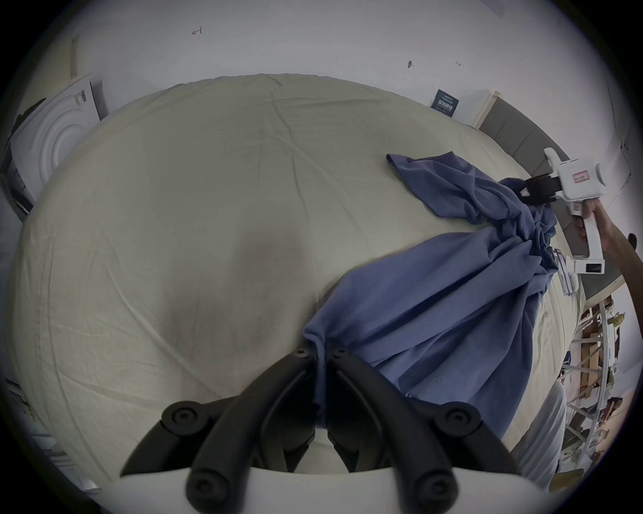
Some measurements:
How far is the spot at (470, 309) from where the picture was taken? 117 mm
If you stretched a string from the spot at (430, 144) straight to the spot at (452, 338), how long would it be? 344 mm
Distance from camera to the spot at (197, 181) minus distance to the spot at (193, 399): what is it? 71 mm
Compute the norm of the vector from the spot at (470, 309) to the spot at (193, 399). 203 mm
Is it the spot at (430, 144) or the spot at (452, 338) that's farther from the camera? the spot at (430, 144)
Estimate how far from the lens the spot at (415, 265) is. 138 mm
